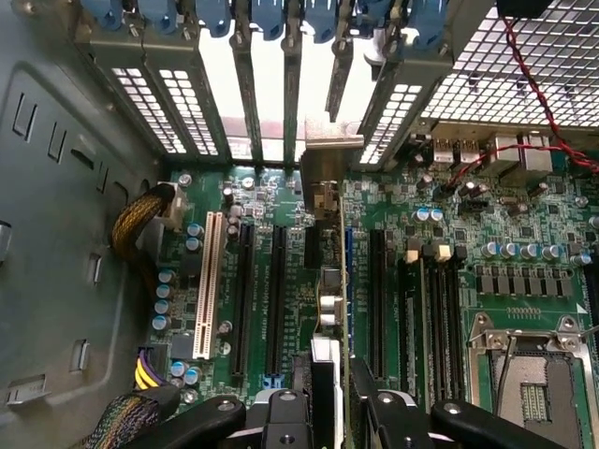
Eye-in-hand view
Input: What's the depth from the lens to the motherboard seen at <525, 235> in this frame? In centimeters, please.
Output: 24.4 cm.
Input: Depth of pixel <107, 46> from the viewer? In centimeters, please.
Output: That's 14.2 cm.
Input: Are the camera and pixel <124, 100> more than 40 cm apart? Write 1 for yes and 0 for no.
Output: 0
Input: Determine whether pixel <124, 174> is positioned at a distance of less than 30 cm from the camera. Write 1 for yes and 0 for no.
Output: 1
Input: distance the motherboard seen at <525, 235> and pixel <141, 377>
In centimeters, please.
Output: I get 24.8 cm.
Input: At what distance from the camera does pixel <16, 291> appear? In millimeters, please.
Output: 120 mm from the camera.
